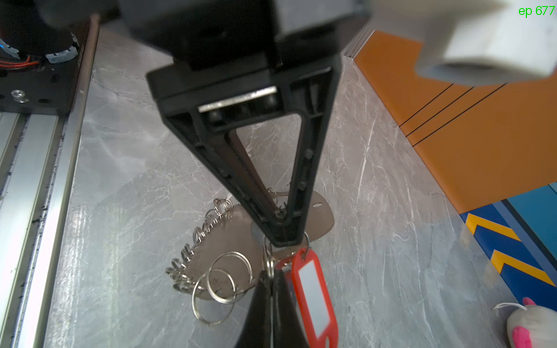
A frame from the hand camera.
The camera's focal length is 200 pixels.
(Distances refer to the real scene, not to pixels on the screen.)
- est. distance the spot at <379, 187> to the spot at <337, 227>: 15.5 cm
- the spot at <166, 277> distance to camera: 18.8 cm
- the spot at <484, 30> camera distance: 6.1 cm
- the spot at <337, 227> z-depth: 30.2 cm
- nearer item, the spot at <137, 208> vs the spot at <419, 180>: the spot at <137, 208>
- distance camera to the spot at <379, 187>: 39.4 cm
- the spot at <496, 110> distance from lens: 44.3 cm
